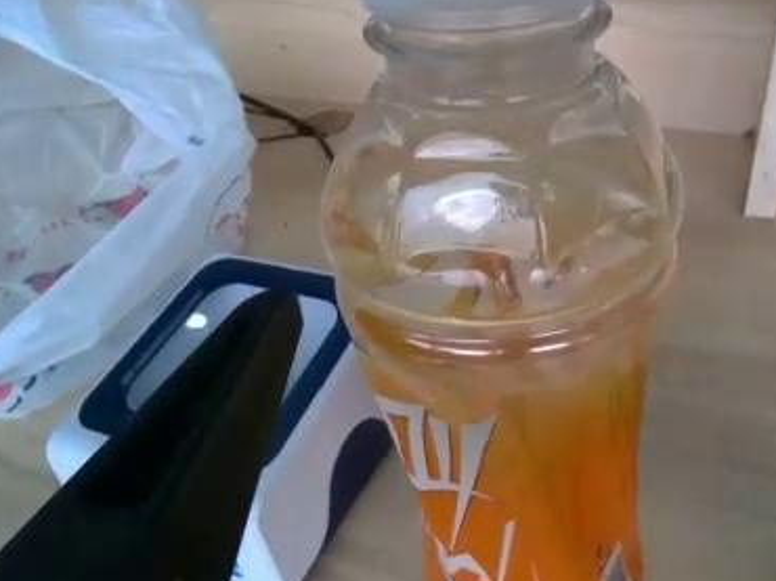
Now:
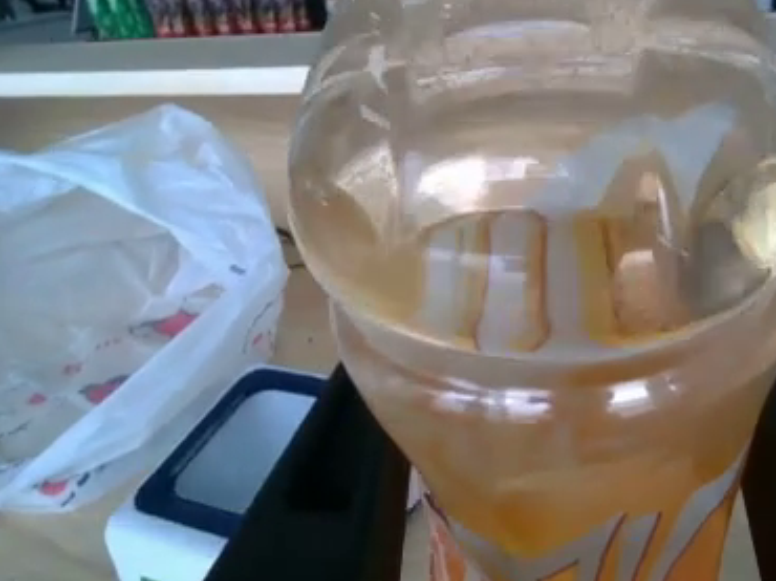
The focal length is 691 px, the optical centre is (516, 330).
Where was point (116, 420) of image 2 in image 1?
[61, 316]
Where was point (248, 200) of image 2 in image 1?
[202, 53]
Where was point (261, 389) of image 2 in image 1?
[223, 283]
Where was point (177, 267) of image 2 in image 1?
[132, 140]
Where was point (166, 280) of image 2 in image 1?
[120, 154]
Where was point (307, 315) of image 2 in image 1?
[282, 198]
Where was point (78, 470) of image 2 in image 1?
[23, 373]
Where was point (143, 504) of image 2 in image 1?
[87, 419]
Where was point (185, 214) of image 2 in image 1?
[126, 72]
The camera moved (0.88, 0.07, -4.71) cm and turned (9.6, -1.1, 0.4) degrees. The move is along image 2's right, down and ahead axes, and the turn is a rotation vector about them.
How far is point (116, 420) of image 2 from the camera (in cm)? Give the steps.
Same point in image 1: (61, 316)
Lens distortion: small
Corrected for the turn = (61, 316) rotated by (-9.6, 1.1, -0.4) degrees = (75, 435)
Disparity in x = 75 - 116 = -41 px
Pixels from centre = 75 - 516 = -441 px
Depth = (focal length · move right - pixels from centre · move ahead) / disparity = (691 · 0.88 - (-441) · (-4.71)) / (-41) = (608.08 - 2077.11) / (-41) = -1469.03 / (-41) = 35.8 cm
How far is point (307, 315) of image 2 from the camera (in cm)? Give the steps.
Same point in image 1: (282, 198)
Lens distortion: small
Corrected for the turn = (282, 198) rotated by (-9.6, 1.1, -0.4) degrees = (300, 317)
Disparity in x = 300 - 307 = -7 px, too small to triangulate
Depth by eye ≈ 53.1 cm
